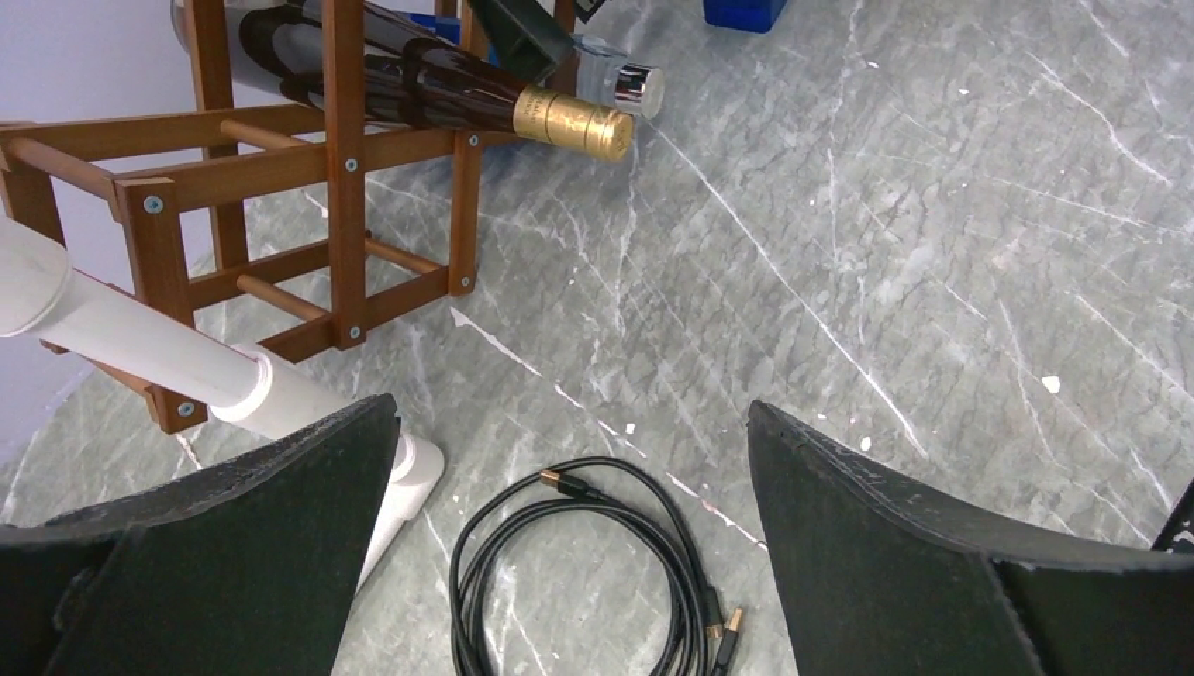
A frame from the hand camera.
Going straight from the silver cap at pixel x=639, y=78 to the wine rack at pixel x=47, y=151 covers 13 inches.
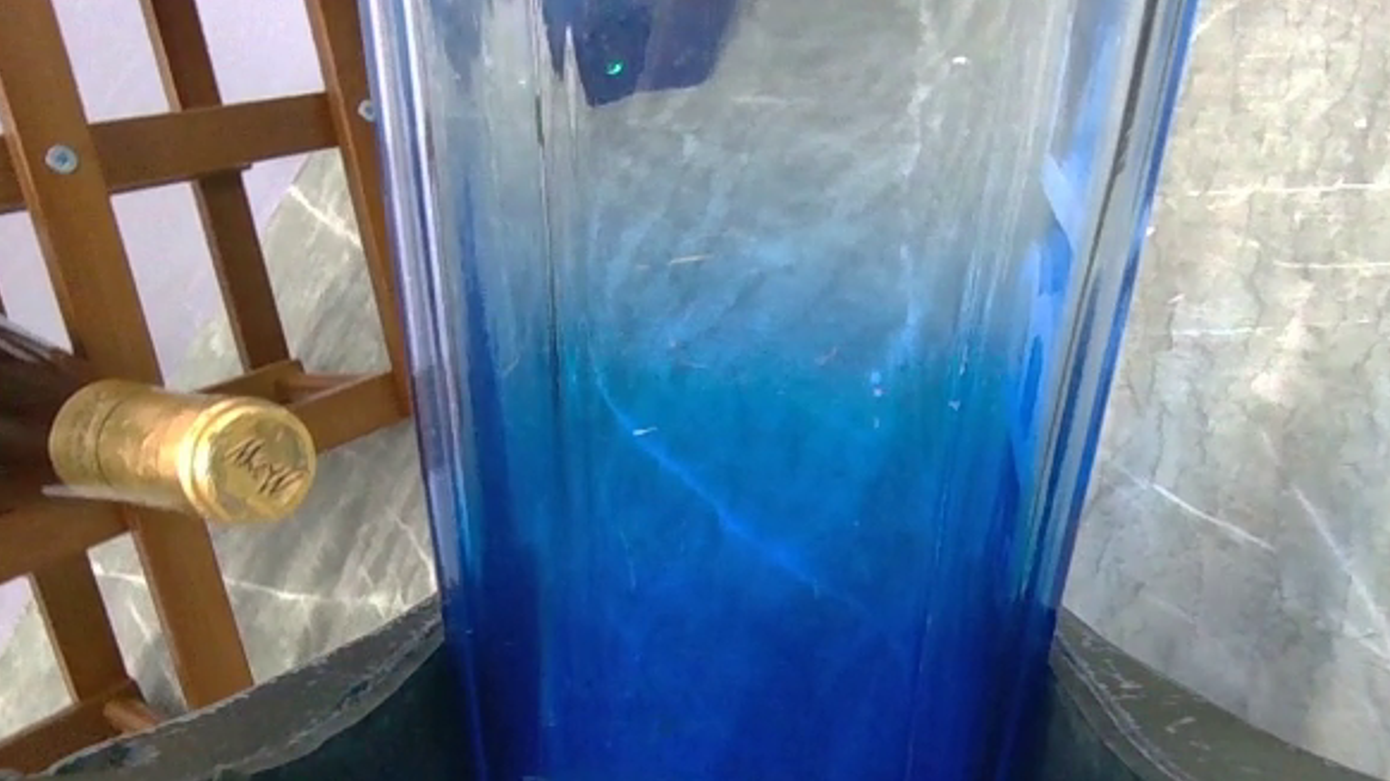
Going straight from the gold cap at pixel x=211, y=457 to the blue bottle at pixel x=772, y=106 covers 8 inches.
